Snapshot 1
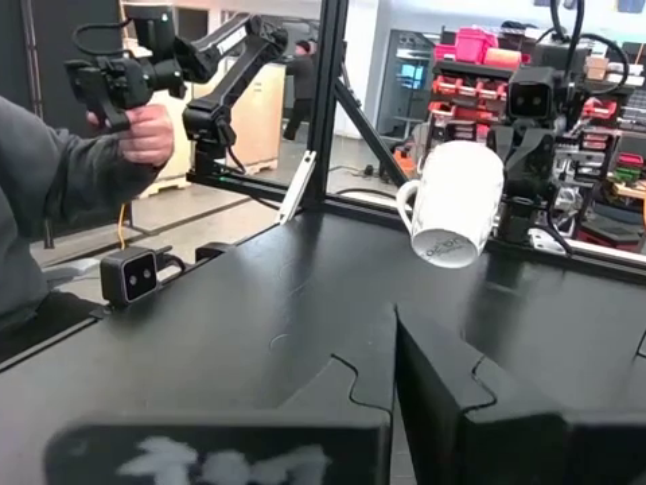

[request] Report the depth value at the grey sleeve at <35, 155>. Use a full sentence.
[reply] The grey sleeve at <35, 155> is at a depth of 671 mm.
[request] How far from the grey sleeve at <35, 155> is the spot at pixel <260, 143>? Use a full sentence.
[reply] The spot at pixel <260, 143> and the grey sleeve at <35, 155> are 3039 mm apart.
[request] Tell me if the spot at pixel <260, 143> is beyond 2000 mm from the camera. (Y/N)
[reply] Y.
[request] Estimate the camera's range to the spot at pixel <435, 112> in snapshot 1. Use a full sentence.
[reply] In camera coordinates, the spot at pixel <435, 112> in snapshot 1 has a depth of 2035 mm.
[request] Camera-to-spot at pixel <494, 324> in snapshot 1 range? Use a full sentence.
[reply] From the lens, the spot at pixel <494, 324> in snapshot 1 is about 477 mm away.
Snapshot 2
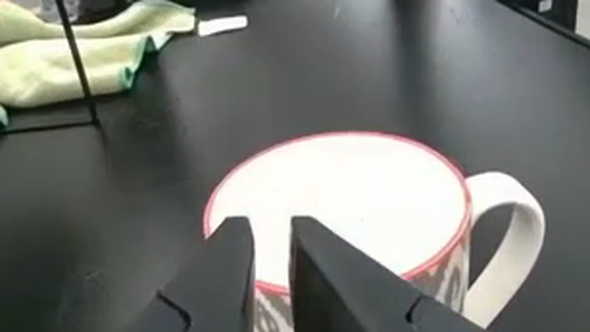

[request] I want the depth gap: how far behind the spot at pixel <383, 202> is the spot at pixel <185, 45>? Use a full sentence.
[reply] The range offset of the spot at pixel <185, 45> beyond the spot at pixel <383, 202> is 430 mm.
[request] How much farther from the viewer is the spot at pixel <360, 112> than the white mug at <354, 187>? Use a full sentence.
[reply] The depth of the spot at pixel <360, 112> exceeds that of the white mug at <354, 187> by 257 mm.
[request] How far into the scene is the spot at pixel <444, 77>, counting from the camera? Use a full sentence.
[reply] The camera's distance to the spot at pixel <444, 77> comes out to 488 mm.
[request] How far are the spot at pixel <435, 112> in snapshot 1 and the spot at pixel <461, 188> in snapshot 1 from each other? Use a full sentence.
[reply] distance from the spot at pixel <435, 112> in snapshot 1 to the spot at pixel <461, 188> in snapshot 1 is roughly 1769 mm
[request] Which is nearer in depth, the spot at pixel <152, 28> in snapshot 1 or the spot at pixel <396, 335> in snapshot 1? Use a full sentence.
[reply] Of the spot at pixel <152, 28> in snapshot 1 and the spot at pixel <396, 335> in snapshot 1, the one in front from the camera's view is the spot at pixel <396, 335> in snapshot 1.
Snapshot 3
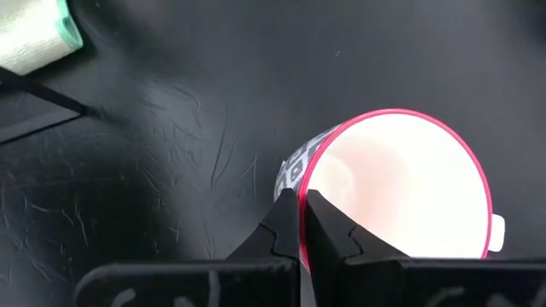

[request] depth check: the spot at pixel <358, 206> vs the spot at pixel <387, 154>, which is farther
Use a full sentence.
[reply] Of the pair the spot at pixel <358, 206> and the spot at pixel <387, 154>, the one farther out is the spot at pixel <358, 206>.
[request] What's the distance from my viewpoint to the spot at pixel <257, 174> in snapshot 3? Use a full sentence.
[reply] Relative to the camera, the spot at pixel <257, 174> in snapshot 3 sits at a depth of 217 mm.
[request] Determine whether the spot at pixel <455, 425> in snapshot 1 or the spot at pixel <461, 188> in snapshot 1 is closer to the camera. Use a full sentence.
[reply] Between the spot at pixel <455, 425> in snapshot 1 and the spot at pixel <461, 188> in snapshot 1, the one more in the foreground is the spot at pixel <455, 425> in snapshot 1.
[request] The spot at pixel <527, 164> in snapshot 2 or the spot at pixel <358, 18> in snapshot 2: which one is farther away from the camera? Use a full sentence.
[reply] When the spot at pixel <527, 164> in snapshot 2 and the spot at pixel <358, 18> in snapshot 2 are compared by camera distance, the farther is the spot at pixel <358, 18> in snapshot 2.
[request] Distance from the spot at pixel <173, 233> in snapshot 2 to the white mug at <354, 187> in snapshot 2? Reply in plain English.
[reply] Straight-line distance, the white mug at <354, 187> in snapshot 2 to the spot at pixel <173, 233> in snapshot 2: 198 mm.
